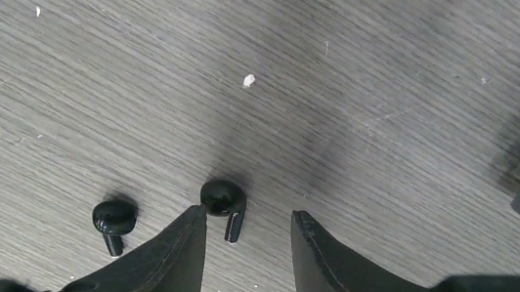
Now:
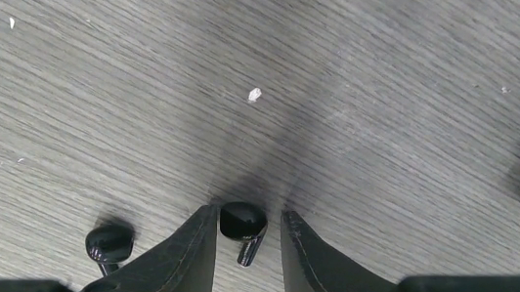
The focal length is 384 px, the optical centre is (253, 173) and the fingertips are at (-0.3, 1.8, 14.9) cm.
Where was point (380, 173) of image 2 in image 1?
[367, 159]
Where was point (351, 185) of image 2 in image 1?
[339, 170]
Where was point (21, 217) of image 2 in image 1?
[37, 190]
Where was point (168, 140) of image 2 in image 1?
[170, 121]
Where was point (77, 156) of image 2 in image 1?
[89, 134]
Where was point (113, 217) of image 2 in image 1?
[119, 193]
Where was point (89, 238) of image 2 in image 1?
[95, 211]
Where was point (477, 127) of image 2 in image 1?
[459, 116]
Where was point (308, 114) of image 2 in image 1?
[298, 100]
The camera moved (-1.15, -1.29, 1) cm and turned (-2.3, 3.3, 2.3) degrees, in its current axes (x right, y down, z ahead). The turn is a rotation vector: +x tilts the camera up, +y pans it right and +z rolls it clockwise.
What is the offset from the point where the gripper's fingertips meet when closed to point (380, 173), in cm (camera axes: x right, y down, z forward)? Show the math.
Match in image 1: (367, 159)
Lens distortion: small
Corrected for the turn = (367, 159) rotated by (2.3, -3.3, -2.3) degrees = (343, 140)
Disparity in x = 343 - 380 = -37 px
Pixels from centre = 343 - 253 = 90 px
Depth = (focal length × move right - pixels from centre × move ahead) / disparity = (384 × (-1.15) - 90 × 1) / (-37) = (-441.6 - 90) / (-37) = -531.6 / (-37) = 14.4 cm
Right of the camera = (x - centre x) × depth / focal length = (380 - 253) × 14.4 / 384 = 4.8 cm
Down from the camera = (y - centre y) × depth / focal length = (173 - 173) × 14.4 / 384 = 0.0 cm
Offset = (right, down, depth) - fingertips = (4.8, 0.0, 14.4) - (-0.3, 1.8, 14.9) = (5.1, -1.8, -0.5) cm
Between the fingers? no
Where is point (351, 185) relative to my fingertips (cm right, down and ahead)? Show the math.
Match in image 1: (339, 170)
Lens distortion: small
Corrected for the turn = (339, 170) rotated by (2.3, -3.3, -2.3) degrees = (316, 152)
Disparity in x = 316 - 351 = -35 px
Pixels from centre = 316 - 253 = 63 px
Depth = (focal length × move right - pixels from centre × move ahead) / disparity = (384 × (-1.15) - 63 × 1) / (-35) = (-441.6 - 63) / (-35) = -504.6 / (-35) = 14.4 cm
Right of the camera = (x - centre x) × depth / focal length = (351 - 253) × 14.4 / 384 = 3.7 cm
Down from the camera = (y - centre y) × depth / focal length = (185 - 173) × 14.4 / 384 = 0.5 cm
Offset = (right, down, depth) - fingertips = (3.7, 0.5, 14.4) - (-0.3, 1.8, 14.9) = (4.0, -1.3, -0.5) cm
Between the fingers? maybe
